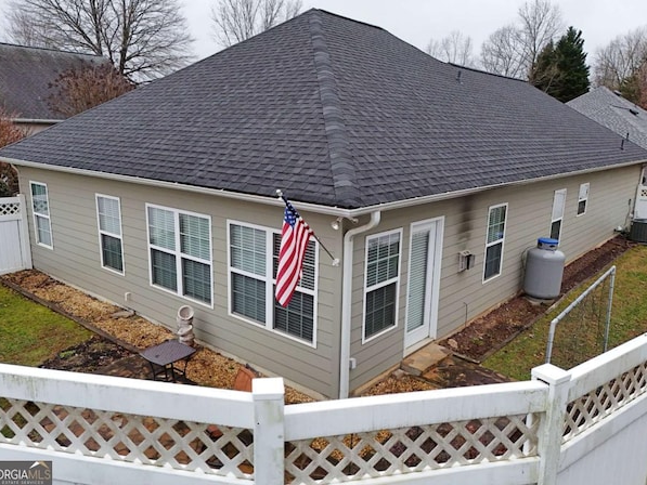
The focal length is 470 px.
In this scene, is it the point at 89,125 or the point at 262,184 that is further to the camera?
the point at 89,125

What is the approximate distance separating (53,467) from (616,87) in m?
52.7

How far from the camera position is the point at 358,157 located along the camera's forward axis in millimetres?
6029

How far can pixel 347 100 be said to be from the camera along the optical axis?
7.38 meters

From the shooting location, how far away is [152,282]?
822cm

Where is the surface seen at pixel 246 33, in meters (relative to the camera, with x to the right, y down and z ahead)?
(-6.77, -18.45, 41.66)

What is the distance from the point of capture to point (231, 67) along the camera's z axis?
985 centimetres

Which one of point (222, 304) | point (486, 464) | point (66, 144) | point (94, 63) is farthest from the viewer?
point (94, 63)

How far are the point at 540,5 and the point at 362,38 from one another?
44520 millimetres

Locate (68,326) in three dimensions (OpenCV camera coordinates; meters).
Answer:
(-4.39, 1.45, 8.17)

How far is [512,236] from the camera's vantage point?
30.6ft

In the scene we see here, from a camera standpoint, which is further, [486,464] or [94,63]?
[94,63]

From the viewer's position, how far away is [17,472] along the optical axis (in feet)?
9.51

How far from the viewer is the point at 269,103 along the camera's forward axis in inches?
307

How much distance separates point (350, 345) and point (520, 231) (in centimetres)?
551

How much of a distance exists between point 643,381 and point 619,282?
8641mm

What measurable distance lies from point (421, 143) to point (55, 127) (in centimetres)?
867

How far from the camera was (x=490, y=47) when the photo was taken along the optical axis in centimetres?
4934

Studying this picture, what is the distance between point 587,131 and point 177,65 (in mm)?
28525

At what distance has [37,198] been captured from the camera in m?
10.5

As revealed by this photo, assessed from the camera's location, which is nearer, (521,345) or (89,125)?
(521,345)

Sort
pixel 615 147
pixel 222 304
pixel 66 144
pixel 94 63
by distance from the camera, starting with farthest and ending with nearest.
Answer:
pixel 94 63 → pixel 615 147 → pixel 66 144 → pixel 222 304

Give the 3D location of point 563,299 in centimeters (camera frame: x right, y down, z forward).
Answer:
(499, 119, 982)
